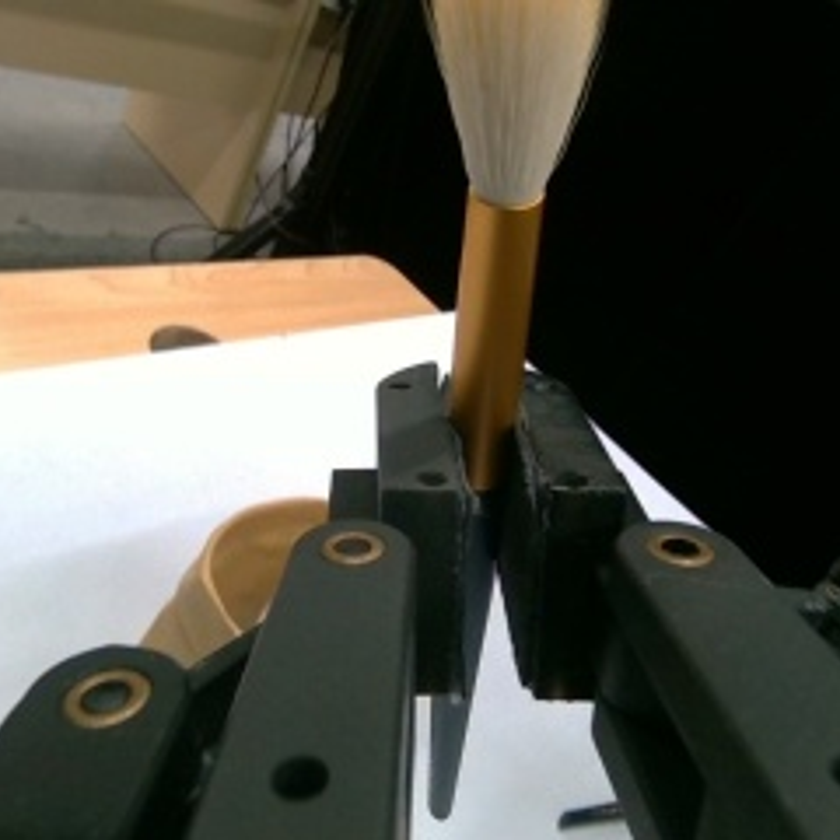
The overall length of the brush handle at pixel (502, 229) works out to 34 millimeters.
